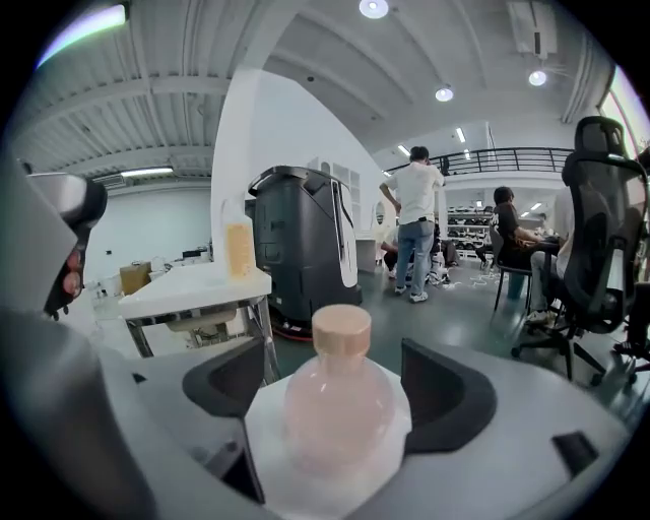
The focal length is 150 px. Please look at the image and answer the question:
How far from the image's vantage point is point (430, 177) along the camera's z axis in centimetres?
112.0

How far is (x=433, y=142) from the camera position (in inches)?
166.30

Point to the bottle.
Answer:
(339, 406)

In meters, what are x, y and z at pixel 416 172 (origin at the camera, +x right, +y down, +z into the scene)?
(0.802, -0.826, 1.161)

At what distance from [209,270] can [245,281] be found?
0.41 metres

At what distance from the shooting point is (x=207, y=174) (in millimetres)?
2968

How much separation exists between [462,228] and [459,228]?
0.343 ft

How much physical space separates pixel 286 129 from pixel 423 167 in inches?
77.39

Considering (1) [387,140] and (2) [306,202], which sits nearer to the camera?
(2) [306,202]

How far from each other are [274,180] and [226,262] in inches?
25.00

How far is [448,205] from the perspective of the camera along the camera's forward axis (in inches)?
175.47

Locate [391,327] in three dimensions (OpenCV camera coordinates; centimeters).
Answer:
(44.8, 46.0, 100.2)

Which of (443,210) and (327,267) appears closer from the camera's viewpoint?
(327,267)

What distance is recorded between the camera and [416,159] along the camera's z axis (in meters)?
1.18

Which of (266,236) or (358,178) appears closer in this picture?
(266,236)

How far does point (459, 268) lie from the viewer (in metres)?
2.86

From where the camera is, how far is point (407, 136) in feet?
15.07

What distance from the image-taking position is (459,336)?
0.78 m
